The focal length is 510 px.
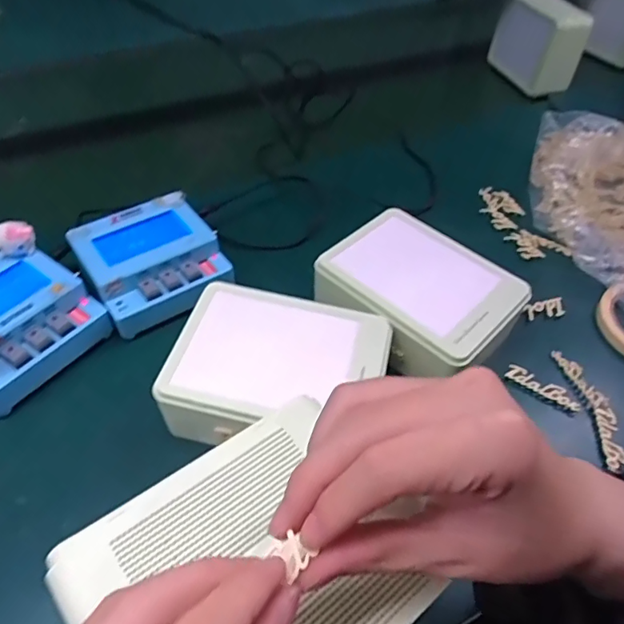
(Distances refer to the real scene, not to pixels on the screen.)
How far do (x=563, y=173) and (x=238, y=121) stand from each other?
370 mm

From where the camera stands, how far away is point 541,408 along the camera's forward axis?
385mm

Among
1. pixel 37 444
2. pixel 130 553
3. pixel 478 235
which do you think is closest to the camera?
pixel 130 553

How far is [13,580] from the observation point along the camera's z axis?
0.966 feet

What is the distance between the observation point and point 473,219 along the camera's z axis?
0.530 metres

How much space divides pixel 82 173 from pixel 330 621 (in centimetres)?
60.2

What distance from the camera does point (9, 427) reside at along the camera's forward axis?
14.10 inches

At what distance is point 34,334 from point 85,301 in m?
0.045

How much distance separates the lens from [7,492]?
1.076ft

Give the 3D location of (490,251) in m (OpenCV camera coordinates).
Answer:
(0.175, -0.059, 0.504)

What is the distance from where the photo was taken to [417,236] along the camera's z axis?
43.1 cm

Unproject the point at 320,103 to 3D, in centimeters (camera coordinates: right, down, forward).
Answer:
(1.1, -26.1, 64.4)

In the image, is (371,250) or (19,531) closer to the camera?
(19,531)

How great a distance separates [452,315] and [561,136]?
32.6 centimetres

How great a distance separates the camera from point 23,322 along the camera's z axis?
361 millimetres

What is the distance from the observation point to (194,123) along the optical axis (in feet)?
2.076

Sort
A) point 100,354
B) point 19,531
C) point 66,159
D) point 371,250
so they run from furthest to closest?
point 66,159
point 371,250
point 100,354
point 19,531

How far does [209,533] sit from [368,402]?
96mm

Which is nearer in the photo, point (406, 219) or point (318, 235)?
point (406, 219)

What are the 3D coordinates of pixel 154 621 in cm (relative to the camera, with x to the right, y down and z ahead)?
(-4.3, 8.4, 14.0)

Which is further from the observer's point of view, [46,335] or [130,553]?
[46,335]

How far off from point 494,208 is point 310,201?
0.629ft

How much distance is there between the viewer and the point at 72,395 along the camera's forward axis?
1.251 feet
